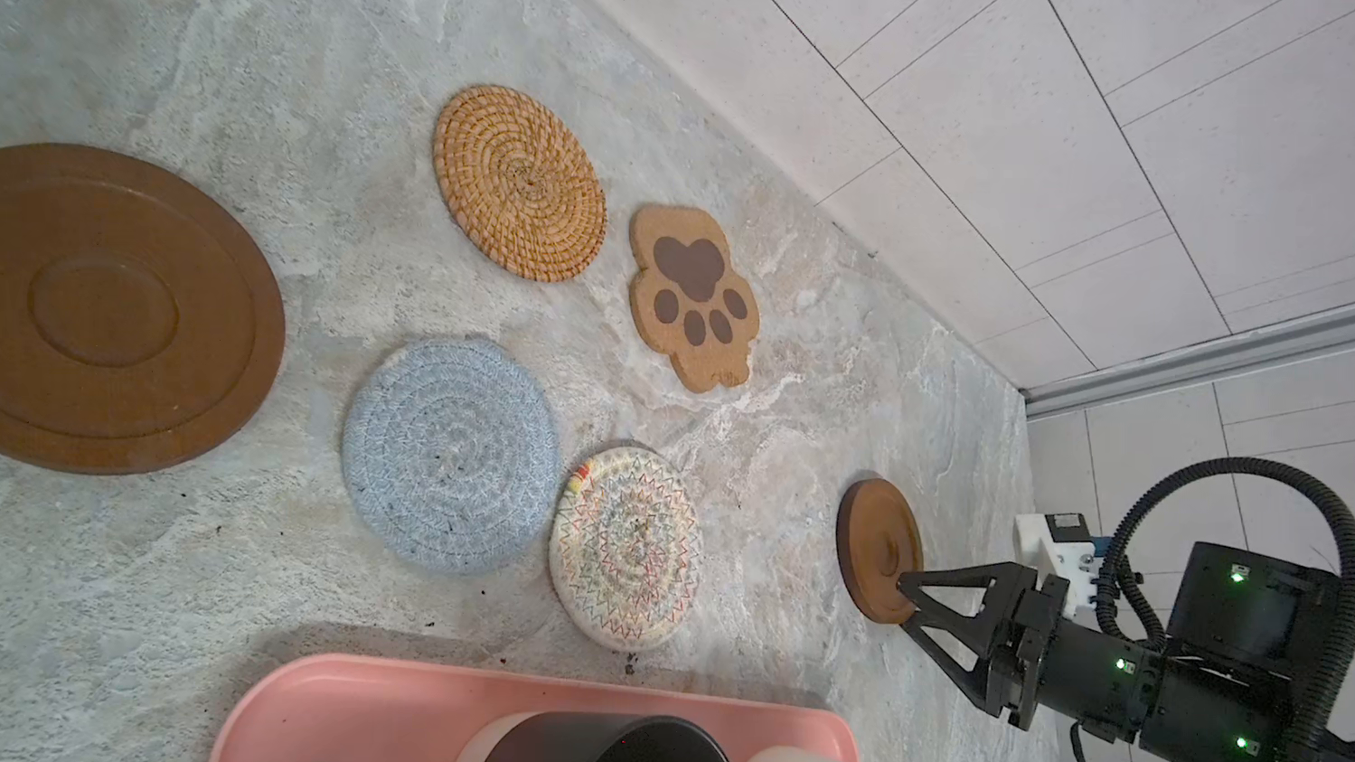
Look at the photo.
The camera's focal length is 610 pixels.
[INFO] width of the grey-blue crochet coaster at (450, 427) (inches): 4.1
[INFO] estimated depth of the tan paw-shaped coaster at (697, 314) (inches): 16.1
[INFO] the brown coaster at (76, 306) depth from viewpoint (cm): 21.3
